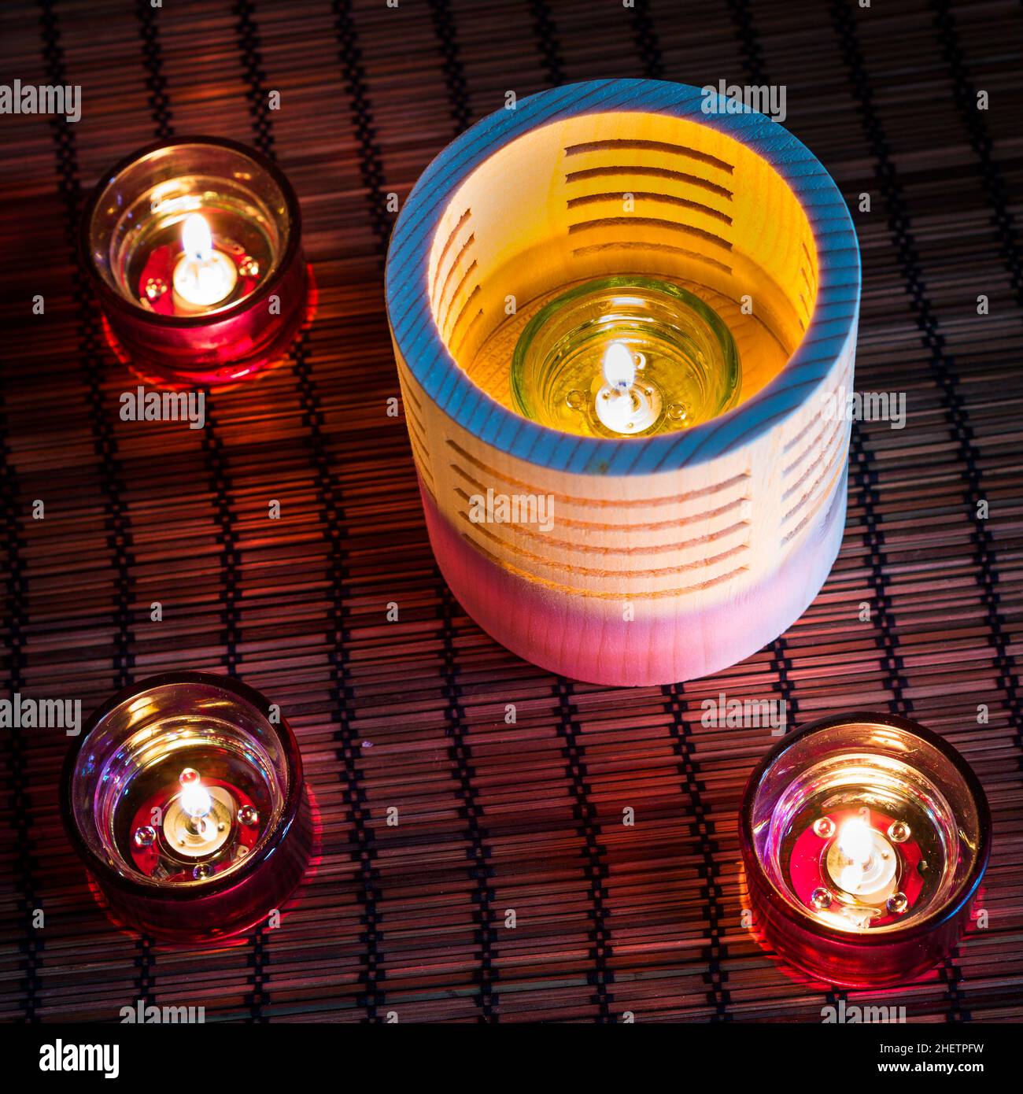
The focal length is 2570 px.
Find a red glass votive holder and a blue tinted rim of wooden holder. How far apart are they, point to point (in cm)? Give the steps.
Red glass votive holder: pixel (862, 847), depth: about 58.4 cm
Blue tinted rim of wooden holder: pixel (663, 445), depth: about 53.8 cm
Offset in the image plane: about 10.2 cm
Depth offset = 58.4 - 53.8 = 4.6 cm
Distance = sqrt(offset in the image plane^2 + depth offset^2) = sqrt(10.2^2 + 4.6^2) = 11.2 cm
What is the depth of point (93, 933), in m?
0.601
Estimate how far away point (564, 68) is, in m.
0.684
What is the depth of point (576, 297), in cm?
61.0
